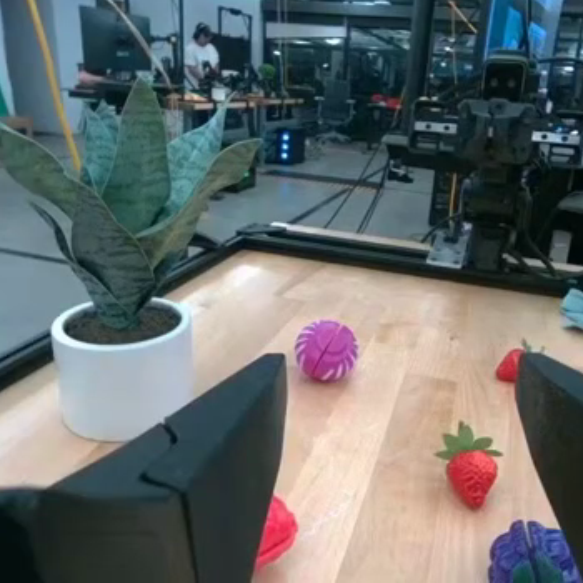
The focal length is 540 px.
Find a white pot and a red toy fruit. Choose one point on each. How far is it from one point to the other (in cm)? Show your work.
White pot: at (125, 383), depth ≈ 36.3 cm
Red toy fruit: at (470, 455), depth ≈ 35.1 cm
Gap across the image ≈ 23.4 cm
Depth gap = 36.3 − 35.1 = 1.2 cm
Straight-line distance = √(gap across the image² + depth gap²) = √(23.4² + 1.2²) = 23.4 cm
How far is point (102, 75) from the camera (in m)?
4.493
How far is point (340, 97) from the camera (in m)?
5.009
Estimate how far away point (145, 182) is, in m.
0.349
